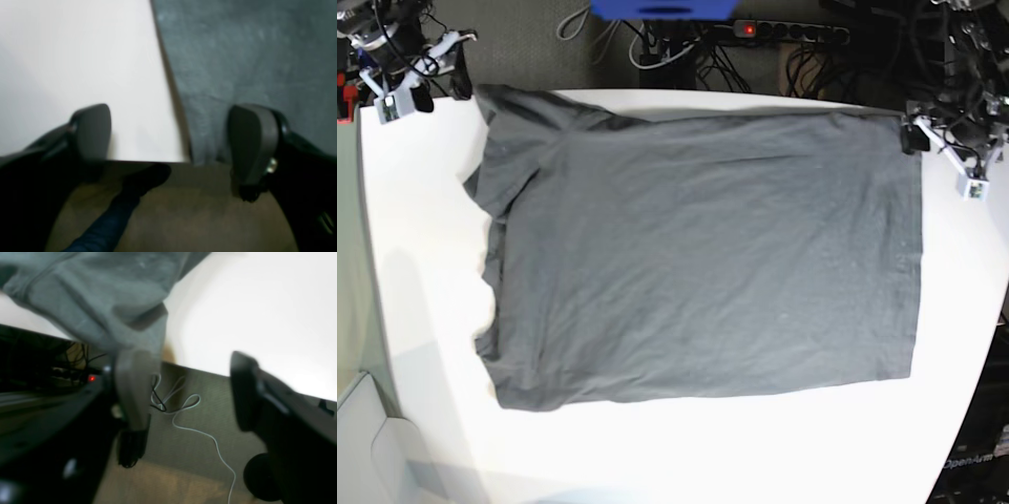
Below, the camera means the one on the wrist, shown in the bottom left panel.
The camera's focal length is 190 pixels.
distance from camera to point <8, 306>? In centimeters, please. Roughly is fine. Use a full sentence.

Seen from the camera, point <8, 306> lies at a depth of 21 cm.

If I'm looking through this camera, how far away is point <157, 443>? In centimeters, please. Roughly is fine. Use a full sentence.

Point <157, 443> lies at roughly 92 cm from the camera.

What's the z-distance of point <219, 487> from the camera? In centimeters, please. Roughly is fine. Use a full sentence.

Point <219, 487> appears at a camera distance of 87 cm.

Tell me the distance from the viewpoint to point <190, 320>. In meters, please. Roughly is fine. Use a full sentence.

Relative to the camera, point <190, 320> sits at a depth of 0.18 m.

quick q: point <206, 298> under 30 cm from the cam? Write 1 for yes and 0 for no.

1

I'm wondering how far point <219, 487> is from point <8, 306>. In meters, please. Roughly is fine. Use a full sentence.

The direct distance between point <8, 306> and point <219, 487> works out to 0.97 m.

